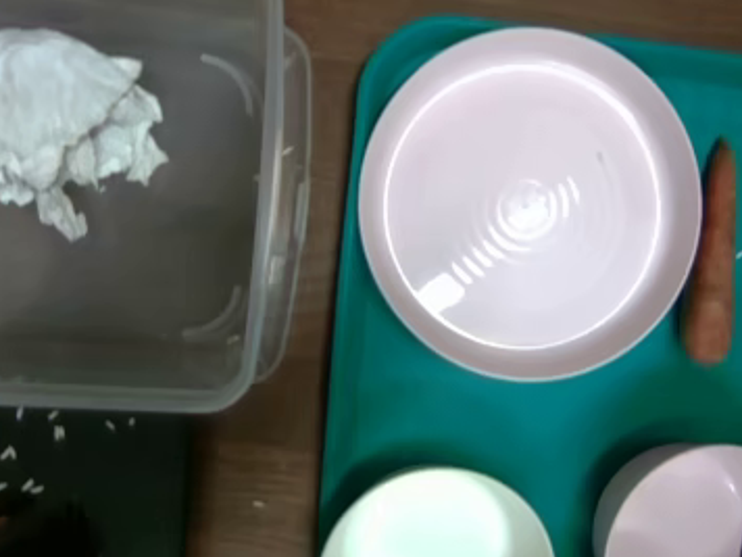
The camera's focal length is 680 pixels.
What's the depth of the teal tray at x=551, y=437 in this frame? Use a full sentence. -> The camera is separated from the teal tray at x=551, y=437 by 387 millimetres.
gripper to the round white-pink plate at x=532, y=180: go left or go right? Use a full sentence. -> To reach the round white-pink plate at x=532, y=180, the hand has to go right.
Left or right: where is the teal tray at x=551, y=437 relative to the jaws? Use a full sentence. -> In the photo, the teal tray at x=551, y=437 is found to the right of the gripper.
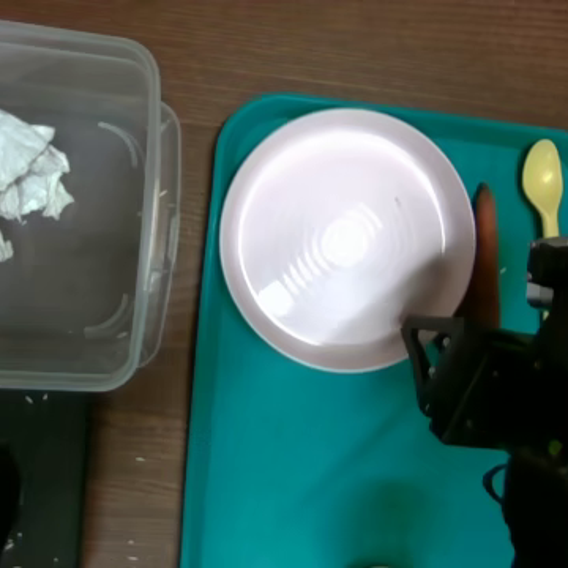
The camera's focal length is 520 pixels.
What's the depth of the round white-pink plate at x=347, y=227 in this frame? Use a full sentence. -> The camera is separated from the round white-pink plate at x=347, y=227 by 382 millimetres.
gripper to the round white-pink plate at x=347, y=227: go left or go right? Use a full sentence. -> To reach the round white-pink plate at x=347, y=227, the hand has to go right.
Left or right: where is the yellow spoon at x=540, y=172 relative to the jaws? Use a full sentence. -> In the photo, the yellow spoon at x=540, y=172 is found to the right of the gripper.
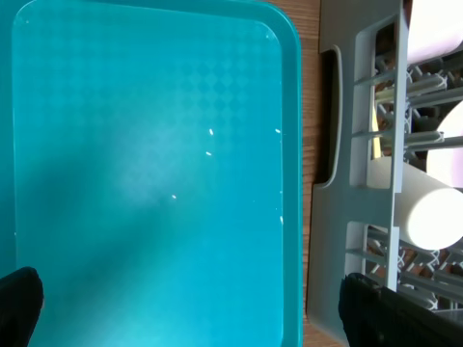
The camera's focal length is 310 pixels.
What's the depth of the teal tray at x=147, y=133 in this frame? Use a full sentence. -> The camera is separated from the teal tray at x=147, y=133 by 312 millimetres.
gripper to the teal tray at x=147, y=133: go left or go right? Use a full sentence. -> To reach the teal tray at x=147, y=133, the hand has to go left.
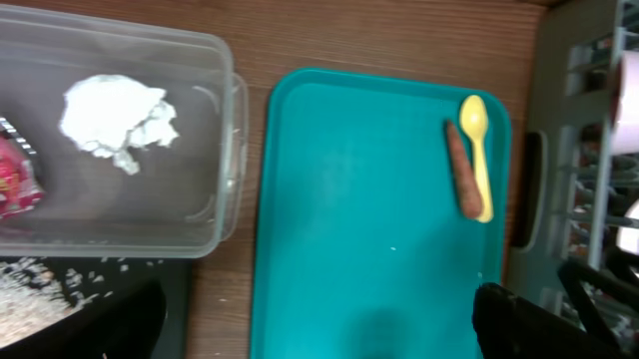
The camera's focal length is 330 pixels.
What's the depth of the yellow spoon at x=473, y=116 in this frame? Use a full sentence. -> The camera is separated from the yellow spoon at x=473, y=116 by 401 millimetres.
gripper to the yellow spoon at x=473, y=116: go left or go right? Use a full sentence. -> To reach the yellow spoon at x=473, y=116, the hand has to go right.
